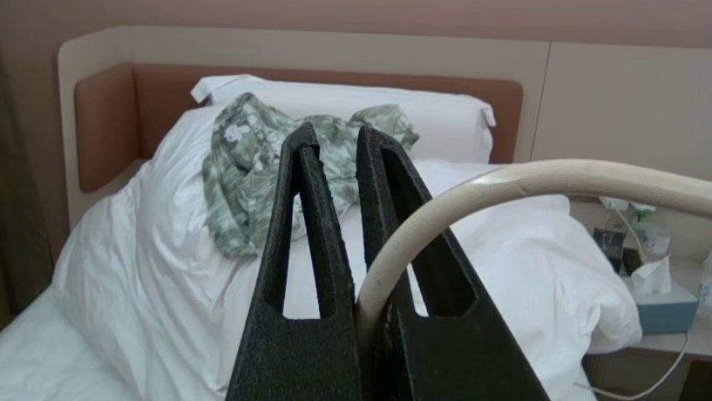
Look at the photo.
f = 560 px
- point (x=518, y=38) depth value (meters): 1.5
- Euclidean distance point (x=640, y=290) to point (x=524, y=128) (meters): 0.5
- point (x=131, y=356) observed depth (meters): 1.0
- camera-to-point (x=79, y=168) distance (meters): 1.3
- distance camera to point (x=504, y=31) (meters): 1.5
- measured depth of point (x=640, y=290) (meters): 1.4
